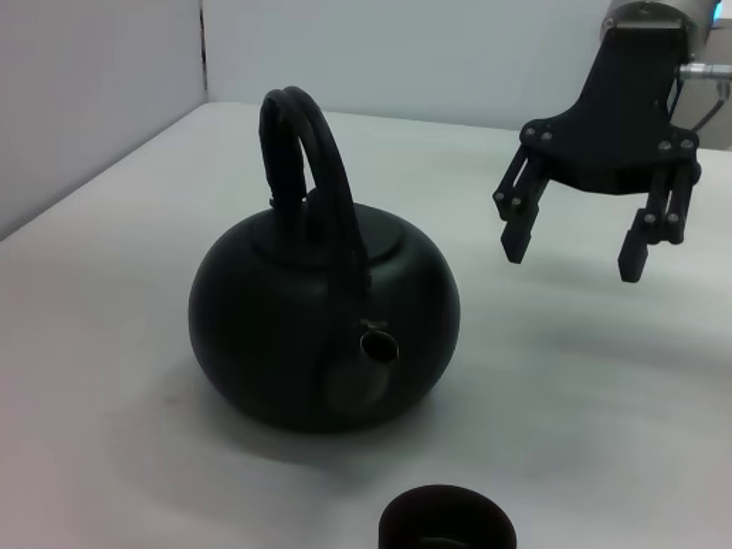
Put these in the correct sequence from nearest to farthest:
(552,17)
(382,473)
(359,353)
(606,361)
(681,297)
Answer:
1. (359,353)
2. (382,473)
3. (606,361)
4. (681,297)
5. (552,17)

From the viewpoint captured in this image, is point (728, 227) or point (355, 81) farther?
point (355, 81)

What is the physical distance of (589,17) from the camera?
2.555ft

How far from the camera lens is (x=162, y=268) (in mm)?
562

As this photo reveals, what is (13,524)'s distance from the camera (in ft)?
1.180

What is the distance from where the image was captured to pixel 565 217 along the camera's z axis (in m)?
0.650

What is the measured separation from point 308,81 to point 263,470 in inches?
21.37

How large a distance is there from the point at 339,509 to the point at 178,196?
14.28 inches

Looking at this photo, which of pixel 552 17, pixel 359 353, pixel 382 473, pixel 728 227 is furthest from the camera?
pixel 552 17

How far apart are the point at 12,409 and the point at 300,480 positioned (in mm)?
152

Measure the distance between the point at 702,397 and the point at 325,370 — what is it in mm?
209

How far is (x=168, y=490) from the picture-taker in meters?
0.380

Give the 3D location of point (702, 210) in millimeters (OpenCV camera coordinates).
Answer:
(259, -49, 669)

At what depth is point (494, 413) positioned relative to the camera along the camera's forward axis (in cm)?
43.4

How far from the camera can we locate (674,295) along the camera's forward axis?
547 mm

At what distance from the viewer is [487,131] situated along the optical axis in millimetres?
827

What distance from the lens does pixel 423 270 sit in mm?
395

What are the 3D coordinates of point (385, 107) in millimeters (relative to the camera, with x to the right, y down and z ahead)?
(19, -167, 858)

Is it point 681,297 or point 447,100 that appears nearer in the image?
point 681,297

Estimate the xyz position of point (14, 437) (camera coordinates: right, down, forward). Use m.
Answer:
(-0.164, 0.076, 0.408)

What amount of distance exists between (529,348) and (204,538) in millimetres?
217

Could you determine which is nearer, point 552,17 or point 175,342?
point 175,342

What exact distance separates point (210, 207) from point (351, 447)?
29.7cm
